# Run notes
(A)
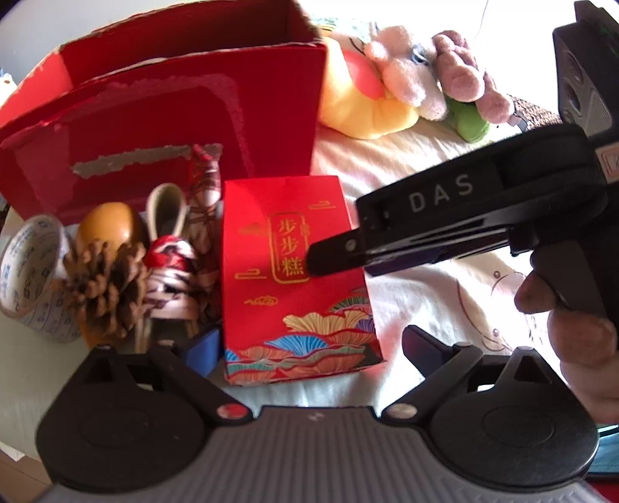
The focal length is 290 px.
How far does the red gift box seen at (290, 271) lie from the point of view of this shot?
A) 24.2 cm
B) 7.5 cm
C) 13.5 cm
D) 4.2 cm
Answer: C) 13.5 cm
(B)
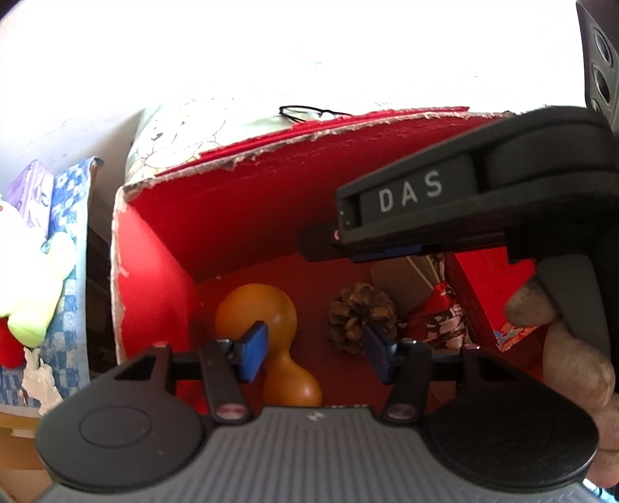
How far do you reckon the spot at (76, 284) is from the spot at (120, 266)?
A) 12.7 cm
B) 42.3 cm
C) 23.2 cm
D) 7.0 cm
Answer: C) 23.2 cm
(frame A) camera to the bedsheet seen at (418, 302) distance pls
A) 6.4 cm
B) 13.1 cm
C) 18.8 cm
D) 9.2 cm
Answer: C) 18.8 cm
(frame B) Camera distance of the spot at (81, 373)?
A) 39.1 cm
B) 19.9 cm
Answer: B) 19.9 cm
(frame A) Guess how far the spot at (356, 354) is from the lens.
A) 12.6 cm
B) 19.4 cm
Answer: A) 12.6 cm
